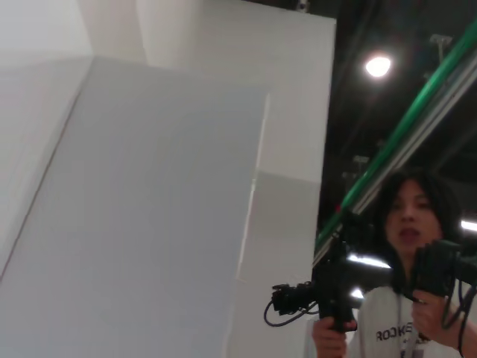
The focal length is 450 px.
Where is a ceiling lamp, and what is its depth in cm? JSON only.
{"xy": [378, 66], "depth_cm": 397.8}
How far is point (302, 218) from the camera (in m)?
2.037
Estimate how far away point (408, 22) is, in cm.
373.6
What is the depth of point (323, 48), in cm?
254.7
